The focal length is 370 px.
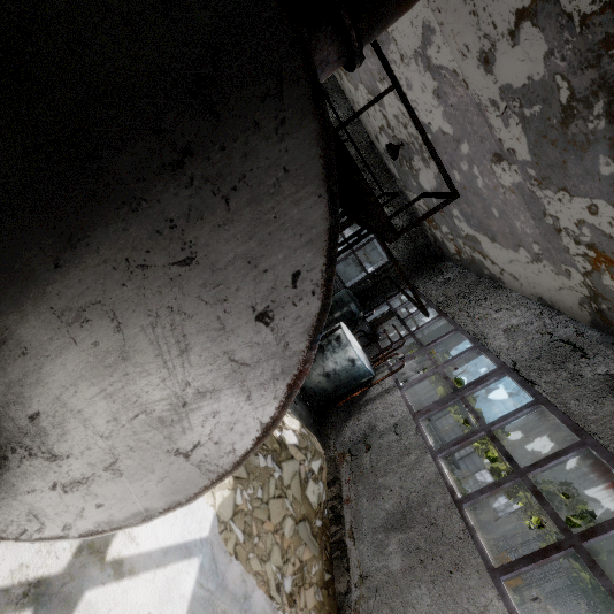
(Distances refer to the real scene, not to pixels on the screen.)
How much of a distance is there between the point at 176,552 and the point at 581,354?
819cm

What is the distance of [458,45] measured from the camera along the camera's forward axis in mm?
6593

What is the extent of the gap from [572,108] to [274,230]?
5614mm

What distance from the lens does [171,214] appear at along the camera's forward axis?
1549 millimetres

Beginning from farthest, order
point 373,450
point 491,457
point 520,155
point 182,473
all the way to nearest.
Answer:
point 491,457, point 373,450, point 520,155, point 182,473

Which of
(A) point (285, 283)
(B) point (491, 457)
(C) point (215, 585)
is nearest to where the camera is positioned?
(A) point (285, 283)

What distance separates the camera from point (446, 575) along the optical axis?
18.4 feet

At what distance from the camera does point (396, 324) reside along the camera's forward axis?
13.6 metres

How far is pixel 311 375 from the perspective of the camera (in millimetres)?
11092

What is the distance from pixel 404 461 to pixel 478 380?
270 cm

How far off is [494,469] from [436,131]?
4606 cm

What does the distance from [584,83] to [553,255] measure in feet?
12.9

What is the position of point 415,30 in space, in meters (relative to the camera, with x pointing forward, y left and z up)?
(7.55, -2.10, 5.40)

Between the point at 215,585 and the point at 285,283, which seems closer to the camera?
the point at 285,283

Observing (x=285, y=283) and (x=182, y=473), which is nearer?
(x=285, y=283)

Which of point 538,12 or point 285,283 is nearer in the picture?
point 285,283

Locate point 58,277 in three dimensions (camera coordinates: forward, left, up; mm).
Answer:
(1618, 1125, 130)

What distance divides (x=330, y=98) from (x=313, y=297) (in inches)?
623

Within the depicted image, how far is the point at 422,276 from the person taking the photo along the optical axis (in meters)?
16.3

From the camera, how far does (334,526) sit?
7641 mm

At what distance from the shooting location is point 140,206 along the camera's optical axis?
1.54 meters

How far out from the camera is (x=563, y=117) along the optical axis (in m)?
5.39

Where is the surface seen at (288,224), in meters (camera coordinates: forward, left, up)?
(1.57, 0.08, 0.34)
